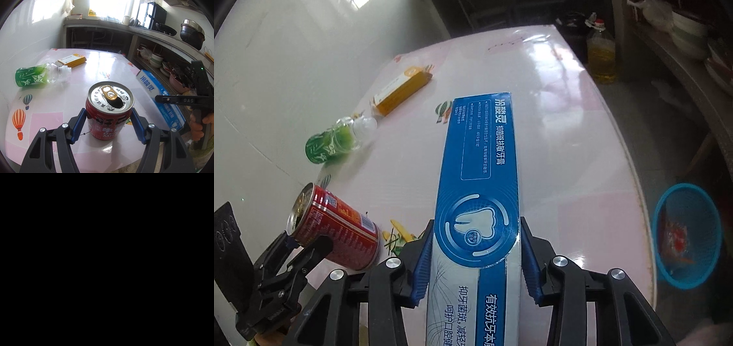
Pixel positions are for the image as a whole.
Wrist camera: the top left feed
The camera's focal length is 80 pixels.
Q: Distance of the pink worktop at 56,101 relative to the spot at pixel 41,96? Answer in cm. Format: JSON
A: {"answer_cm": 5.9}
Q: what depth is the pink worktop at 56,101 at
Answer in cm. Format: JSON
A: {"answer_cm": 18.8}
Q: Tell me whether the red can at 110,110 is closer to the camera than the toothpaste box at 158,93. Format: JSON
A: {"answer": true}
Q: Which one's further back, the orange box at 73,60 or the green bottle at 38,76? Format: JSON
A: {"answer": "orange box"}
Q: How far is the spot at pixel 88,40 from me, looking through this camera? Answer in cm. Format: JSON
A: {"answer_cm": 126.3}
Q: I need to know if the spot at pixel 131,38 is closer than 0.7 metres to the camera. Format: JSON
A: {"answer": false}
